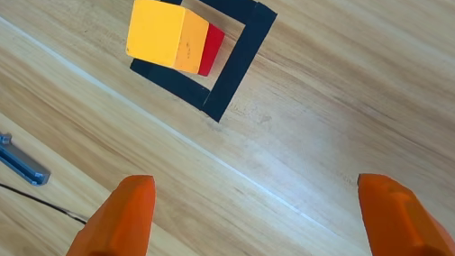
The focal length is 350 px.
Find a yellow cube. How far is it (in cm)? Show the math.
Location: (168, 33)
Opposite edges: (130, 26), (204, 43)
Apparent size = sqrt((204 - 130)^2 + (43 - 26)^2) = 76 px
Real size: about 5.2 cm
Distance = focal length * real size / apparent size = 350 * 5.2 / 76 = 23.9 cm
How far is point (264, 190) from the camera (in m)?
0.310
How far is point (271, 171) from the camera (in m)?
0.306
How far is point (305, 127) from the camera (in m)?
0.292
